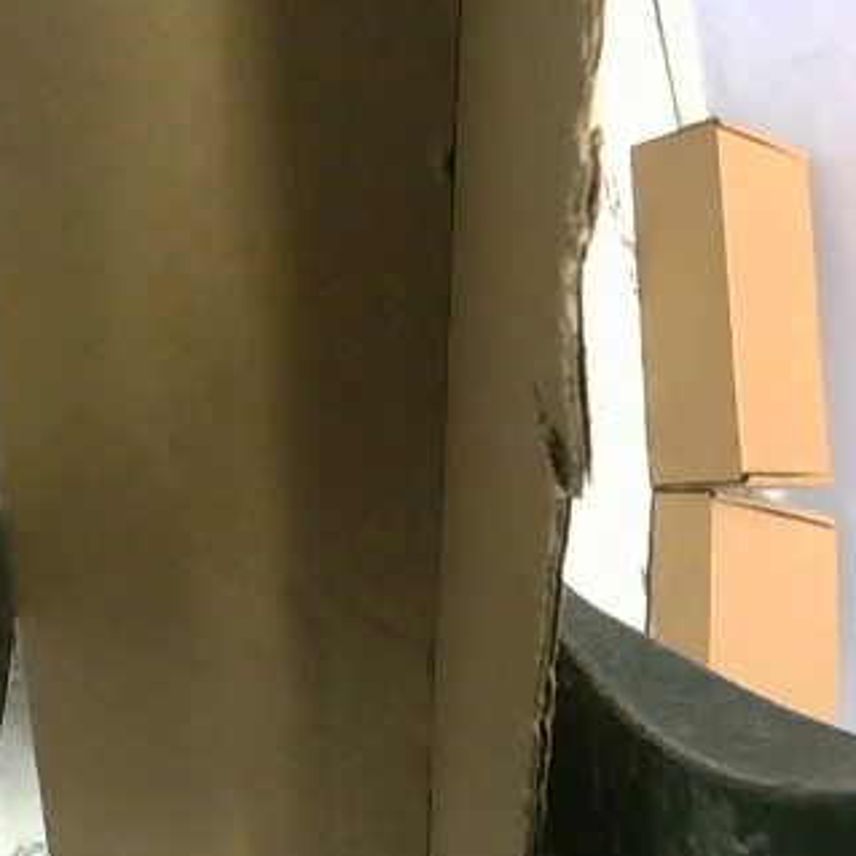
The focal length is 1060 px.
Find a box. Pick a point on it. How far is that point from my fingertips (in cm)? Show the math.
Where the fingertips would meet: pixel (233, 537), depth ≈ 14.9 cm
Box: pixel (720, 194), depth ≈ 51.8 cm
Forward = object depth - fingertip depth = 51.8 - 14.9 = 36.9 cm
Right of the fingertips ≈ 22.3 cm
Down from the fingertips ≈ -12.3 cm
Total distance = √(forward² + right² + down²) = √(36.9² + 22.3² + (-12.3)²) = 44.8 cm
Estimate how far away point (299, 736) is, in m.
0.130
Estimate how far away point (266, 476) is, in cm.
11.9
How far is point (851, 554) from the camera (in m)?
0.600
